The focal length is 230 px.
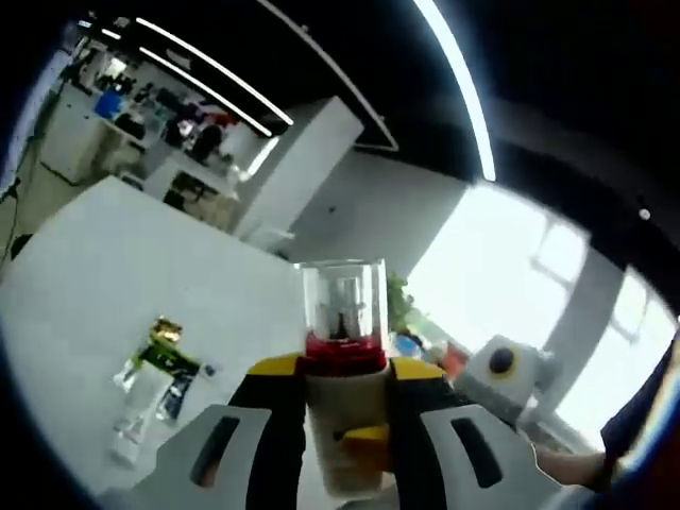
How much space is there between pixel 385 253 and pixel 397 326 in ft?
6.320

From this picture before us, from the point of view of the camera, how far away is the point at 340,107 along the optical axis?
2680 millimetres

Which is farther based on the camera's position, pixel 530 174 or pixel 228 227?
pixel 228 227

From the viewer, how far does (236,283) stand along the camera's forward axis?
28.44 inches

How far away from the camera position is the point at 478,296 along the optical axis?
6.914 ft

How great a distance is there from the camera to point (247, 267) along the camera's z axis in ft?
2.976

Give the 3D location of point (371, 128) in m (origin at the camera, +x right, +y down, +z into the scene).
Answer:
(0.420, -2.031, 3.231)

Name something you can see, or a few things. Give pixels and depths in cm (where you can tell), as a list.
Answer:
- white table (97, 267)
- small clear bottle (345, 308)
- cream bottle (342, 426): 8.1 cm

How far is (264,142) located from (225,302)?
5093 millimetres

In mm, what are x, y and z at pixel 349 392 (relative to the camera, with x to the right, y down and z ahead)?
(2, 58, 82)

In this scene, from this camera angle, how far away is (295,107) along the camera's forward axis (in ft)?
10.276

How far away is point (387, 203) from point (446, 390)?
3.248m

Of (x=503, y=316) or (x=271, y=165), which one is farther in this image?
(x=271, y=165)

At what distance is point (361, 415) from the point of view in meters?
0.081

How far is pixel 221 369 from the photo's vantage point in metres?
0.365

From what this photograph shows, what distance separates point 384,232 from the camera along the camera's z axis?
304.4 centimetres

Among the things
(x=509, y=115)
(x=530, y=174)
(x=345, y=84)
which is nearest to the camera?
(x=509, y=115)

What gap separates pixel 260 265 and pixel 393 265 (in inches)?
81.00
